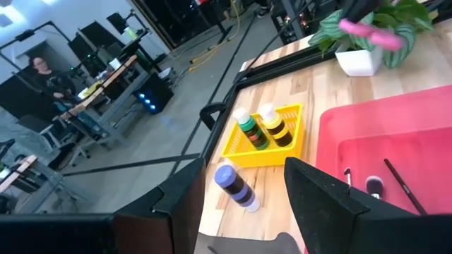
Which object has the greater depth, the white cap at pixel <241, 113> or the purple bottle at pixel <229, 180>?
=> The white cap
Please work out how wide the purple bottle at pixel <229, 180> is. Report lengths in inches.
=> About 1.2 inches
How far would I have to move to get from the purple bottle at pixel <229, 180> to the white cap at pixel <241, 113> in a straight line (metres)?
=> About 0.149 metres
